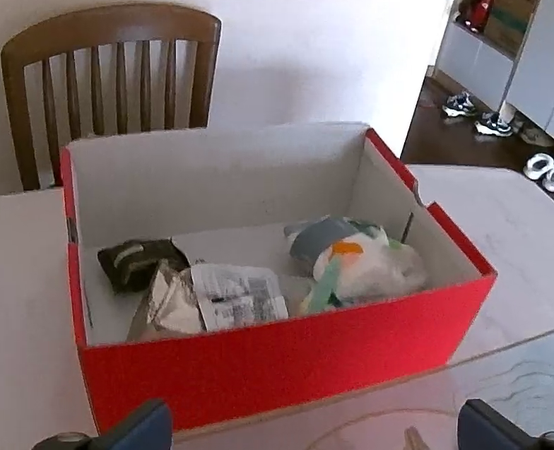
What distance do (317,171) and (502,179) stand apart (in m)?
0.324

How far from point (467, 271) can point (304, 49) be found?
3.153 ft

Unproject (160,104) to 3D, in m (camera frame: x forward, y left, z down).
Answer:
(1.129, 0.258, -0.269)

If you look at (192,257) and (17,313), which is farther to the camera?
(192,257)

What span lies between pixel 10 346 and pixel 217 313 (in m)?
0.167

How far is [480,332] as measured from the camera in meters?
0.447

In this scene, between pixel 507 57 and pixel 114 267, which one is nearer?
pixel 114 267

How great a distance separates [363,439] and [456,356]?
124mm

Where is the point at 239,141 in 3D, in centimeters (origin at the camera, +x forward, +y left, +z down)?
(45.2, 3.3, -7.2)

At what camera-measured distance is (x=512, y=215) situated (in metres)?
0.611

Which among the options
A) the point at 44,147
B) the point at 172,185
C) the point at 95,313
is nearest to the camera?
the point at 95,313

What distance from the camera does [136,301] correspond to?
41.7 cm

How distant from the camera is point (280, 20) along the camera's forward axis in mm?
1147

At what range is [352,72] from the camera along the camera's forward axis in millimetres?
1297

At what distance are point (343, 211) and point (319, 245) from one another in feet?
0.430

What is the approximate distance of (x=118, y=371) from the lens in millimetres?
268

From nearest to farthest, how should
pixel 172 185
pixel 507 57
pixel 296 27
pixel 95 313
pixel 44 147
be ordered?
pixel 95 313, pixel 172 185, pixel 44 147, pixel 296 27, pixel 507 57

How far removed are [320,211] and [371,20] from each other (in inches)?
33.91

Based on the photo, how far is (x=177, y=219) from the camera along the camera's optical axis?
477mm

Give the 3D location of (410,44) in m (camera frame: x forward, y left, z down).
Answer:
(1.296, -0.338, -0.478)

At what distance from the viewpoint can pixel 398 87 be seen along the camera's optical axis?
137.3cm

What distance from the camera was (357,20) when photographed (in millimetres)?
1206

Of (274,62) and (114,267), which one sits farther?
(274,62)
